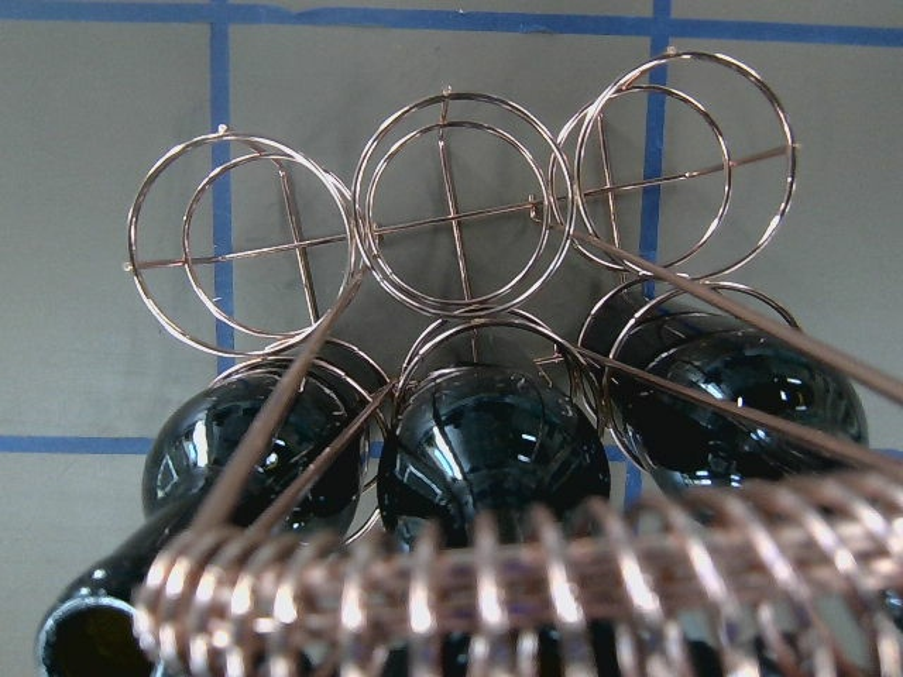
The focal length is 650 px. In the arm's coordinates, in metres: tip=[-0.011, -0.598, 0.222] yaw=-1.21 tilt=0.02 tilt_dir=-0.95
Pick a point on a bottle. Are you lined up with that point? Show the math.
Bottle: pixel (703, 351)
Where the gripper would land: (470, 405)
Gap right in the image: about 0.075 m
Gap up in the image: about 0.046 m
Image right, in the arm's axes = (cos(yaw), sin(yaw)) = (cos(-1.21), sin(-1.21)) = (0.353, -0.936)
Image up, in the arm's axes = (-sin(yaw), cos(yaw)) = (0.936, 0.353)
Move = gap right * image right + gap up * image up = 0.075 * (0.353, -0.936) + 0.046 * (0.936, 0.353) = (0.070, -0.054) m
Target = tip + move = (-0.011, -0.598) + (0.070, -0.054) = (0.059, -0.652) m
Distance to move = sqrt(0.070^2 + (-0.054)^2) = 0.088 m
Lined up (within 0.02 m)? 0.088 >= 0.02, so no
